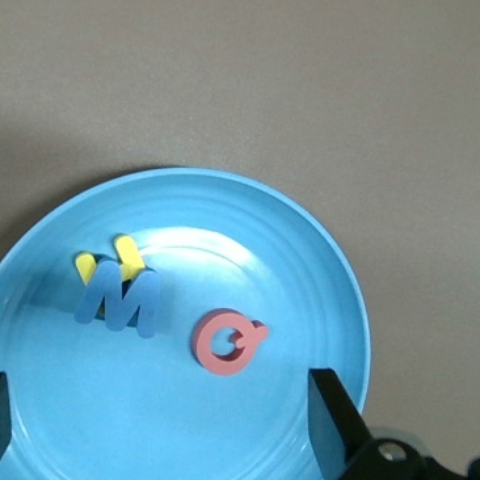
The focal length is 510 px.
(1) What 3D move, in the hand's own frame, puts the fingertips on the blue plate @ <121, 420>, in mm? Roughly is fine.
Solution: 24 left, then 63 down, then 80 forward
